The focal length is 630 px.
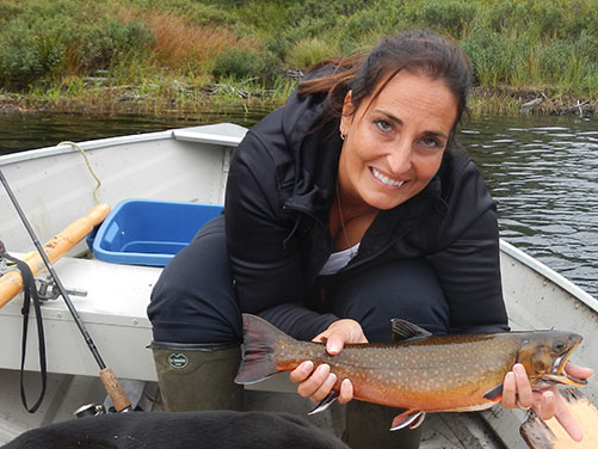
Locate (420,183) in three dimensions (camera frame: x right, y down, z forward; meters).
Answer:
(0.41, -0.14, 2.13)

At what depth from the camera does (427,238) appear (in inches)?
90.7

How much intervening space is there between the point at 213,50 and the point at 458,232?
64.9ft

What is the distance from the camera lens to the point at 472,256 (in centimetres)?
229

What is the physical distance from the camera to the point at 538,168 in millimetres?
10158

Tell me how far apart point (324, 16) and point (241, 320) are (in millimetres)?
29790

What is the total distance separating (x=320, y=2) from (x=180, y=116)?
19.9m

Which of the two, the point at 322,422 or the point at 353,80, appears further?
the point at 322,422

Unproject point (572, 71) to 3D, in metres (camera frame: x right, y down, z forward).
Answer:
(7.79, -4.37, 17.85)

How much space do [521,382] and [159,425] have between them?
43.7 inches

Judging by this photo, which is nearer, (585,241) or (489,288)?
(489,288)

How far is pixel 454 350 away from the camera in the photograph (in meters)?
2.01

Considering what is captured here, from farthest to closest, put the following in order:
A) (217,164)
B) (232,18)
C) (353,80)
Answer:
(232,18) > (217,164) > (353,80)

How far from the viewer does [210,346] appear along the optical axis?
2.30 metres

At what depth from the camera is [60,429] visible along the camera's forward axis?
130cm

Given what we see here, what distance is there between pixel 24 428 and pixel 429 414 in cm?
181

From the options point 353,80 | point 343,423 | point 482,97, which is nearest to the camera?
point 353,80

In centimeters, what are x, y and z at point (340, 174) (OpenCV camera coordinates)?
(15, -18, 232)

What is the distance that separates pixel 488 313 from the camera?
2.30 m

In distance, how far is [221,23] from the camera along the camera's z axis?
2832cm

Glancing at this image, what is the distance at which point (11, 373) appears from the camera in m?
2.97

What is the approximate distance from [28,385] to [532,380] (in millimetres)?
2217

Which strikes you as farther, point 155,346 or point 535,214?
point 535,214
